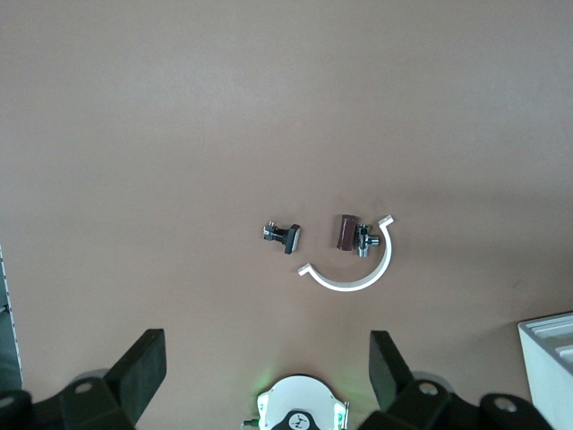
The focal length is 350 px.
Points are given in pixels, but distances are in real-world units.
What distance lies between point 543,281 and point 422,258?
0.22 m

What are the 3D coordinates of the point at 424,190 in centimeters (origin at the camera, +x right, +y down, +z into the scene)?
(23.9, -5.0, 61.1)

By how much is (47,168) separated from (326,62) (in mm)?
565

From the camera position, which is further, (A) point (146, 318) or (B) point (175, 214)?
(A) point (146, 318)

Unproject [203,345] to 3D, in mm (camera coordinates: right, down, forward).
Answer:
(-182, 269, 735)

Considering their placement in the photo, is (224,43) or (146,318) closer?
(224,43)

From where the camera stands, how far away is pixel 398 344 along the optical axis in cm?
69.1

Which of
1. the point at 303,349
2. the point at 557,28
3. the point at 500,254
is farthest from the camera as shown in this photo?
the point at 303,349

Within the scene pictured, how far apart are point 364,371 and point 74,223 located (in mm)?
663

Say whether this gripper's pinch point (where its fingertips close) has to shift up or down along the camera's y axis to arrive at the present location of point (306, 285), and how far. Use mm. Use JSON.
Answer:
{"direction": "down", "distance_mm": 67}

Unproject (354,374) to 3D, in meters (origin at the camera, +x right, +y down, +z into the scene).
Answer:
(0.136, 0.324, 0.718)

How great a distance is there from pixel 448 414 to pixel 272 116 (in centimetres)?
56.5

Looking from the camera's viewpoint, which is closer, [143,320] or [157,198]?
[157,198]

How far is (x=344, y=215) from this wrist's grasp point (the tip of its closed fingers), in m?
0.49

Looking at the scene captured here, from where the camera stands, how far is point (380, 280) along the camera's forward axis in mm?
661

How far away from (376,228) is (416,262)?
0.10 meters

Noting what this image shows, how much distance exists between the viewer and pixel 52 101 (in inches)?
25.08

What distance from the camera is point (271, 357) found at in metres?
0.73

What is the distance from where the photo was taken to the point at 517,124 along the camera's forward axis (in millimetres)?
571

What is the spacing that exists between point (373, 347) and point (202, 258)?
0.58 metres

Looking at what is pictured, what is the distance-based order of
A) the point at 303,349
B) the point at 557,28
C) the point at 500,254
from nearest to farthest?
the point at 557,28, the point at 500,254, the point at 303,349

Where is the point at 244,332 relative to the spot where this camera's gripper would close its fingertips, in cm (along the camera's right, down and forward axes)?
(-8.2, 17.4, 55.3)

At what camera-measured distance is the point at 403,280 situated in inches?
25.85

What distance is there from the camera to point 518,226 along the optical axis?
611 millimetres

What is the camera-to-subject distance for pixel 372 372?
0.471 ft

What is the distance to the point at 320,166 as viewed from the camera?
619 millimetres

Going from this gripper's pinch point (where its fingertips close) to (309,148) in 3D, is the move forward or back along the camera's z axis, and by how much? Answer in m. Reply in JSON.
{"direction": "forward", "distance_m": 0.449}
